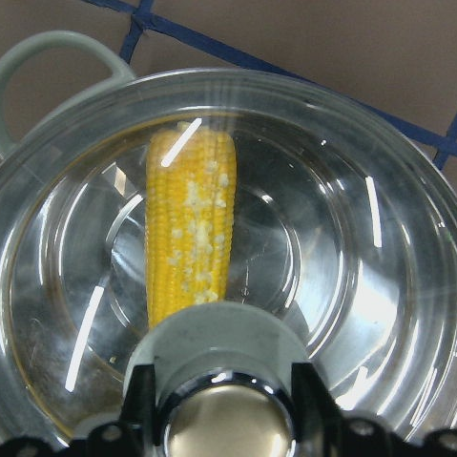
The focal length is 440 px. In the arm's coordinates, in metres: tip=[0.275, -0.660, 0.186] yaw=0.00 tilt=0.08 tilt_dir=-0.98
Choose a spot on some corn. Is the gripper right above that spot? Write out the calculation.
Corn: pixel (191, 166)
Where the gripper would land: (222, 389)
Offset right in the image: about -0.006 m
Offset up in the image: about 0.078 m
Image right, in the arm's axes = (cos(yaw), sin(yaw)) = (cos(0.00), sin(0.00)) = (1.000, 0.000)
Image up, in the arm's axes = (-sin(yaw), cos(yaw)) = (0.000, 1.000)
Move = offset right * image right + offset up * image up = -0.006 * (1.000, 0.000) + 0.078 * (0.000, 1.000) = (-0.006, 0.078) m
Goal = tip + move = (0.275, -0.660) + (-0.006, 0.078) = (0.269, -0.582) m
Length of the move = sqrt((-0.006)^2 + 0.078^2) = 0.078 m
Lined up (within 0.02 m)? 0.078 >= 0.02, so no
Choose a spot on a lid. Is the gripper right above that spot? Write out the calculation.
Lid: pixel (356, 247)
Where the gripper would land: (222, 389)
Offset right in the image: about 0.093 m
Offset up in the image: about 0.027 m
Image right, in the arm's axes = (cos(yaw), sin(yaw)) = (cos(0.00), sin(0.00)) = (1.000, 0.000)
Image up, in the arm's axes = (-sin(yaw), cos(yaw)) = (0.000, 1.000)
Move = offset right * image right + offset up * image up = 0.093 * (1.000, 0.000) + 0.027 * (0.000, 1.000) = (0.093, 0.027) m
Goal = tip + move = (0.275, -0.660) + (0.093, 0.027) = (0.368, -0.633) m
Length of the move = sqrt(0.093^2 + 0.027^2) = 0.097 m
Lined up (within 0.02 m)? 0.097 >= 0.02, so no
